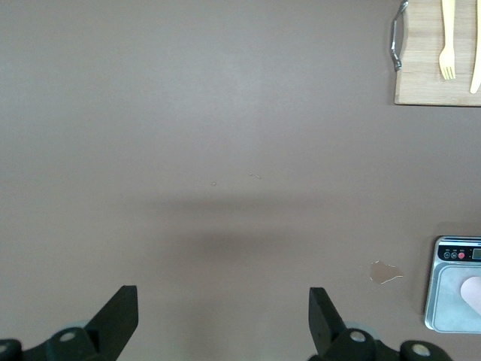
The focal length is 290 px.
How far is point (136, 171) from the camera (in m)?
0.559
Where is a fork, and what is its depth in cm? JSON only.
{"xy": [447, 42], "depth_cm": 51.4}
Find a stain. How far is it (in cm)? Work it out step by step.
Pixel: (385, 272)
Opposite edges: (370, 276), (395, 266)
Apparent size = √((395 − 370)² + (276 − 266)²) = 27 px
Physical size ≈ 5.6 cm
Distance = focal length × physical size / apparent size = 290 × 5.6 / 27 = 60.1 cm
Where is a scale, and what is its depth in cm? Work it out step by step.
Pixel: (451, 290)
Opposite edges: (452, 236), (452, 332)
Apparent size = 332 − 236 = 96 px
Physical size ≈ 19.9 cm
Distance = focal length × physical size / apparent size = 290 × 19.9 / 96 = 60.1 cm
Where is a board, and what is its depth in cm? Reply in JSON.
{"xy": [425, 68], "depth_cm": 52.6}
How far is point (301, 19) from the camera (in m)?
0.517
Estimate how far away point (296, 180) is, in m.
0.567
